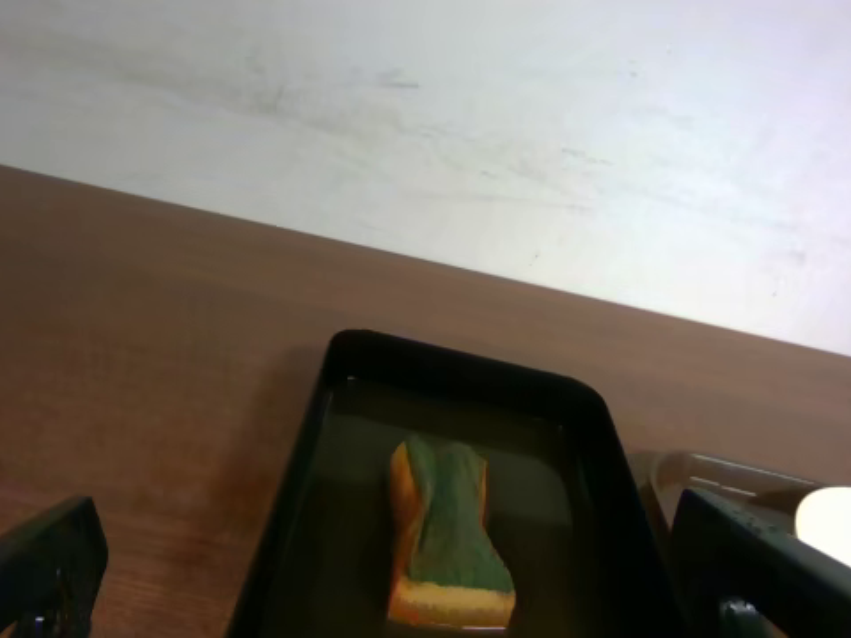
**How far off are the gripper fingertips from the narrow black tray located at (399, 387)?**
12.2 in.

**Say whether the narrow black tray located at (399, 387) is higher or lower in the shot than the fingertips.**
Higher.

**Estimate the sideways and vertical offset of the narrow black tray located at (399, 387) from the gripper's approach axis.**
Right 0.2 in; down 5.8 in.

